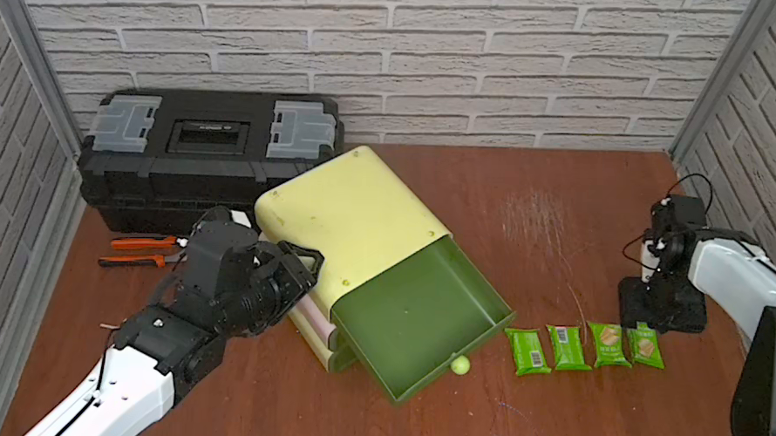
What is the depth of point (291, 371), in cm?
94.5
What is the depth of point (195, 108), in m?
1.044
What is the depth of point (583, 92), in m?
1.169
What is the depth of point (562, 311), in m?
1.013
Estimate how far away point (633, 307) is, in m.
0.868
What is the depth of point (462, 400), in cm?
91.8
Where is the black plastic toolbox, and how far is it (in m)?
(149, 161), 0.972 m
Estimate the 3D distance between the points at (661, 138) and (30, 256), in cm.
120.4
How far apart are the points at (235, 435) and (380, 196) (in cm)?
39.0
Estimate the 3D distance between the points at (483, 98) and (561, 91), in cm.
14.2
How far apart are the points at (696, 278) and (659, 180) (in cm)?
57.2
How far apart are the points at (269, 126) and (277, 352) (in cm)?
35.7
